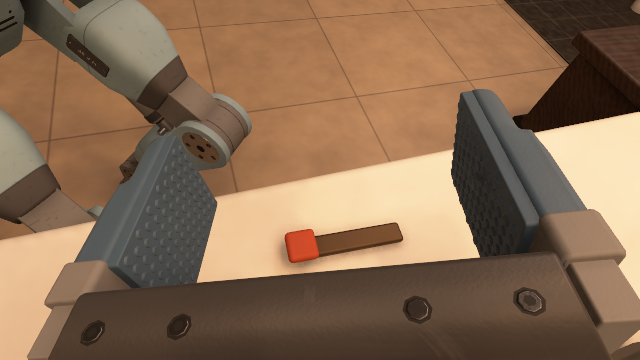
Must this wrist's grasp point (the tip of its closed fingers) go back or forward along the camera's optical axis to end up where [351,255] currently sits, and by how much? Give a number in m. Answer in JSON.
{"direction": "forward", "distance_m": 0.198}

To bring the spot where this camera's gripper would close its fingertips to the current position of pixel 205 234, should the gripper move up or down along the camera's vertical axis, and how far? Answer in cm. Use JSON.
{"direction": "down", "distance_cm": 3.0}

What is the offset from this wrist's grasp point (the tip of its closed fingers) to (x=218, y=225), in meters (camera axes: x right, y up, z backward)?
(-0.095, -0.051, -0.199)

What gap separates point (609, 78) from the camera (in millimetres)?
1100

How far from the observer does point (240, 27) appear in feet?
5.80

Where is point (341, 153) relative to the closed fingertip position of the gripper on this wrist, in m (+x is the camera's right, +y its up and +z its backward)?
(0.084, 0.095, -1.268)

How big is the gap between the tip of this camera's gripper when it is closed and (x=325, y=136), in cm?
131.8

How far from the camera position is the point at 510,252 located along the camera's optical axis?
0.281ft

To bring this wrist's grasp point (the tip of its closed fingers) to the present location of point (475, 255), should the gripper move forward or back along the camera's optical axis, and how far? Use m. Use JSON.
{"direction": "forward", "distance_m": 0.213}

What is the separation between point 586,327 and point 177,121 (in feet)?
2.73

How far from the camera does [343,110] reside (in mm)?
1532

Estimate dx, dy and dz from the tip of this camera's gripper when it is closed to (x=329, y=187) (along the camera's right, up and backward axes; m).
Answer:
(0.010, -0.017, -0.237)

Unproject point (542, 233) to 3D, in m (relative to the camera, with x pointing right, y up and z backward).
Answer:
(0.046, -0.011, -0.074)

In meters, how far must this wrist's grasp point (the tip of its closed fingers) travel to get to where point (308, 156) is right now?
1.24

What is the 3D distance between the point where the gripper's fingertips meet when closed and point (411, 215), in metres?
0.25

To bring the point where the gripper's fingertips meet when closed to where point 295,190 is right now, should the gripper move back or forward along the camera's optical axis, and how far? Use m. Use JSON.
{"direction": "forward", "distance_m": 0.230}

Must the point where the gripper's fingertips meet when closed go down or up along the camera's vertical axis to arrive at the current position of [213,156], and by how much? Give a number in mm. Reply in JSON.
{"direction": "up", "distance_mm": 44}

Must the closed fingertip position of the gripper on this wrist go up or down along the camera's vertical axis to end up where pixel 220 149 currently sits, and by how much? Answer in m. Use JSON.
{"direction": "up", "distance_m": 0.056}

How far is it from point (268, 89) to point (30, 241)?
4.346ft

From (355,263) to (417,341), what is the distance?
0.900 ft
